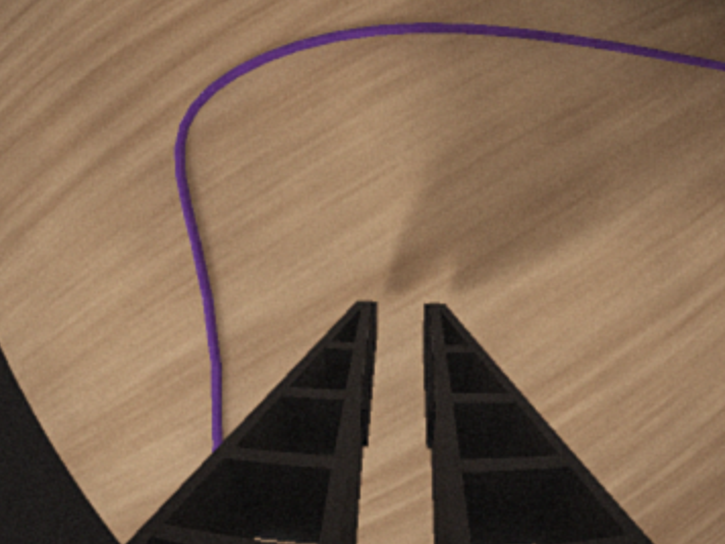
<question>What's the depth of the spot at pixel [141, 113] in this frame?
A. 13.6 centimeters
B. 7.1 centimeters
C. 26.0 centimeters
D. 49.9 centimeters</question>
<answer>A</answer>
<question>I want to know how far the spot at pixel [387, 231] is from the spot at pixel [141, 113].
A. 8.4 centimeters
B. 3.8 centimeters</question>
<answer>A</answer>
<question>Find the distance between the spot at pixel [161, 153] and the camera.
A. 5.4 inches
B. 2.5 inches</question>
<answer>A</answer>
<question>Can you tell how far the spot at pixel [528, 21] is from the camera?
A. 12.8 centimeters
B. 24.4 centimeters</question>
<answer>A</answer>
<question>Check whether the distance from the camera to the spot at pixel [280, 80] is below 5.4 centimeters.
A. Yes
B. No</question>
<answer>B</answer>
